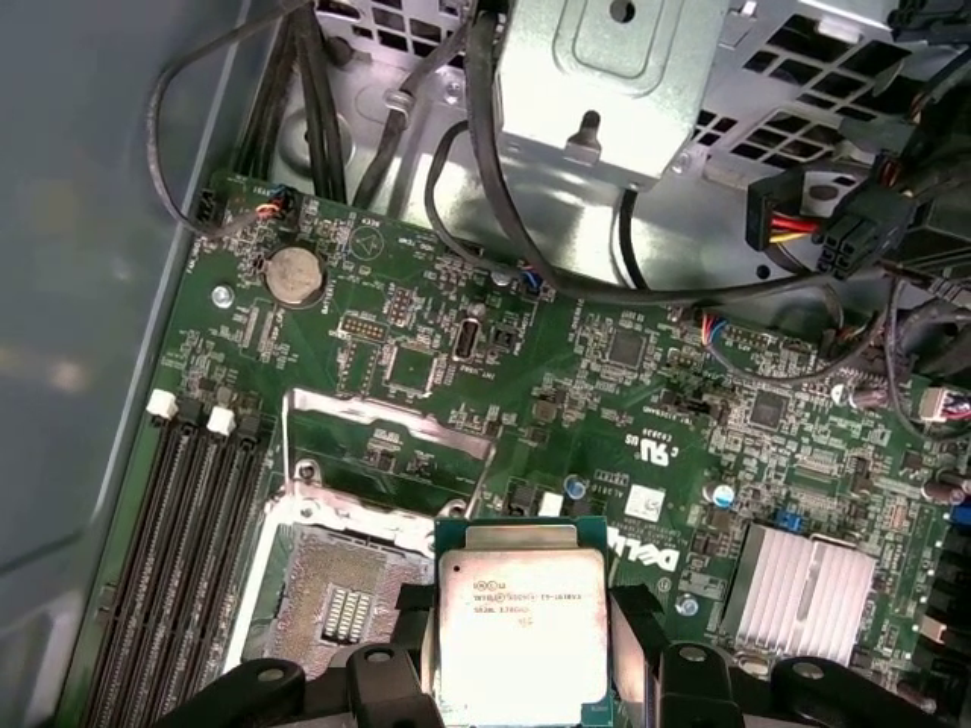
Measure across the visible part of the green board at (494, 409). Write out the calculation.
True size ~ 29.9 cm
Endpoints: (178, 299), (933, 563)
Size in pixels = sqrt((933 - 178)**2 + (563 - 299)**2) = 800 px
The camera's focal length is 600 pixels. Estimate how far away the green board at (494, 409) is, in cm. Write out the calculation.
Depth = focal length * true size / size in pixels = 600 * 29.9 / 800 = 22.4 cm
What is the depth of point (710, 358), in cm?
22.3
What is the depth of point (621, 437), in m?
0.222
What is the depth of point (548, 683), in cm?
14.4
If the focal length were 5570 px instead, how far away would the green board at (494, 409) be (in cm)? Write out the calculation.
Depth = focal length * true size / size in pixels = 5570 * 29.9 / 800 = 208.2 cm
